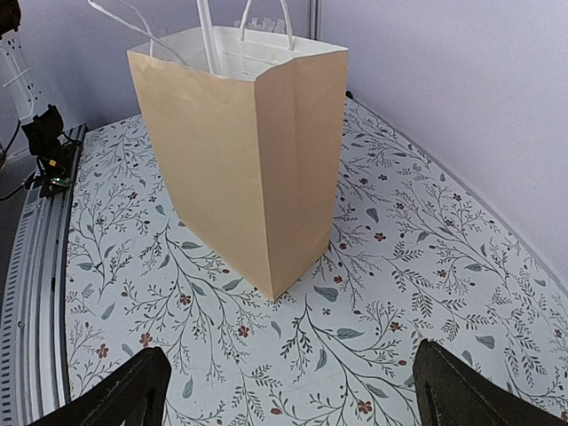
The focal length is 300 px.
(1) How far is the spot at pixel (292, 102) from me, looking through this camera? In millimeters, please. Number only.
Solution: 213
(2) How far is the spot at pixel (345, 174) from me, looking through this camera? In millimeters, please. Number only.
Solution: 533
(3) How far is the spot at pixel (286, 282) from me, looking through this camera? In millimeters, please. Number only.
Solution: 353
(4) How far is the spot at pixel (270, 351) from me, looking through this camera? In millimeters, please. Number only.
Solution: 317
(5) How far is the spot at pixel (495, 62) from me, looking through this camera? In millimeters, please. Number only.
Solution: 378
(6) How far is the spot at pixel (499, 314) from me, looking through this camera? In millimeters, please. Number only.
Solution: 328
